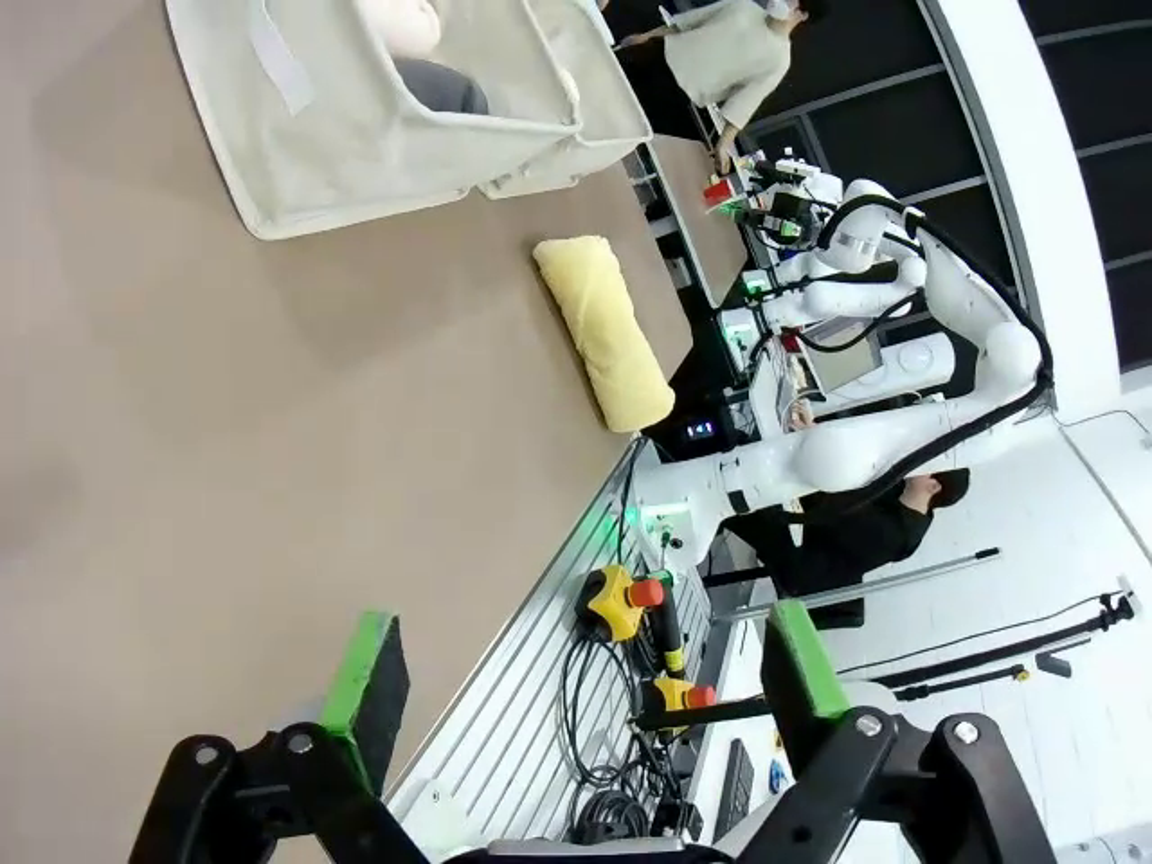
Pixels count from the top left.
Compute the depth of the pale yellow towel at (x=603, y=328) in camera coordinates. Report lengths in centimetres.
around 66.2 centimetres

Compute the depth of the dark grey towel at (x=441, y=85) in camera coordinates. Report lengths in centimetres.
around 44.7 centimetres

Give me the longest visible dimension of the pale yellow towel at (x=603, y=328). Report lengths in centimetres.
around 21.6 centimetres

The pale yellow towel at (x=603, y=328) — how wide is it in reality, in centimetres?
around 7.3 centimetres

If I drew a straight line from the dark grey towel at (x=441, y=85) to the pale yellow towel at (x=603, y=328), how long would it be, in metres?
around 0.299 metres

